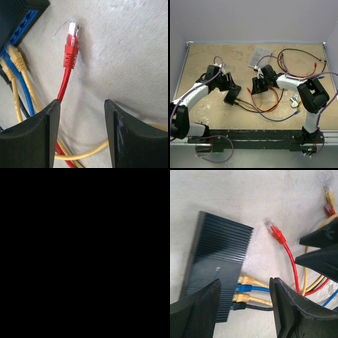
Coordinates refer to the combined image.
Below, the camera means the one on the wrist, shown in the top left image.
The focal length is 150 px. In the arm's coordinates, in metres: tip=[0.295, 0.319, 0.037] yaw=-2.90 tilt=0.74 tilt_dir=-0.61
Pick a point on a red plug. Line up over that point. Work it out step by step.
Red plug: pixel (71, 49)
Spot straight below the gripper: (94, 103)
Offset right in the picture ~ -0.013 m
Offset up in the picture ~ 0.060 m
Picture right, in the arm's axes = (cos(yaw), sin(yaw)) = (cos(-2.90), sin(-2.90)) = (-0.971, -0.239)
Picture up, in the arm's axes = (-sin(yaw), cos(yaw)) = (0.239, -0.971)
Move = offset right * picture right + offset up * picture up = -0.013 * (-0.971, -0.239) + 0.060 * (0.239, -0.971) = (0.027, -0.055) m
Target = tip + move = (0.295, 0.319) + (0.027, -0.055) = (0.322, 0.264) m
Length of the move = sqrt(0.027**2 + (-0.055)**2) = 0.061 m
Lined up before moving (within 0.02 m)? 0.061 >= 0.02, so no
